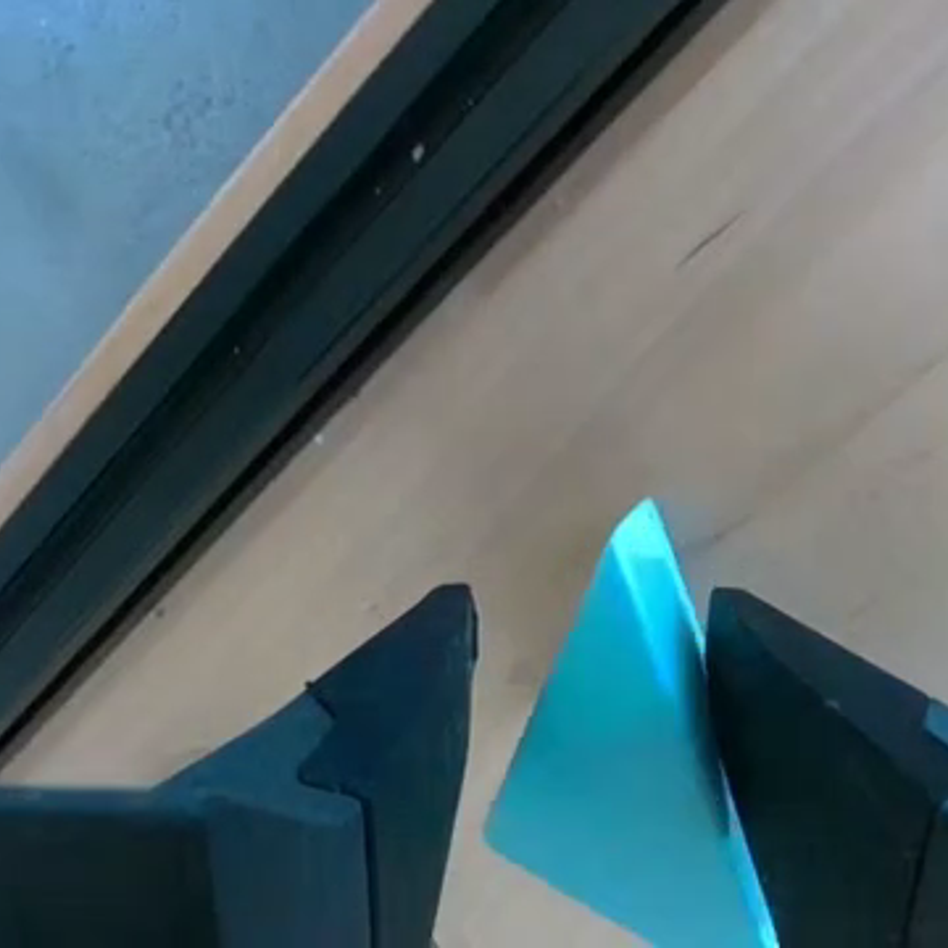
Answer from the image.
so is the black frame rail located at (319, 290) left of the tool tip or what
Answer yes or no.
Yes.
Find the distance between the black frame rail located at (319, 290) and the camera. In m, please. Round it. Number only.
0.11
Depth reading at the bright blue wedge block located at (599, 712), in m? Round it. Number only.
0.10
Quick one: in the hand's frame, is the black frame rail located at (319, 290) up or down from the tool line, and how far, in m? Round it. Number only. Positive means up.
0.04
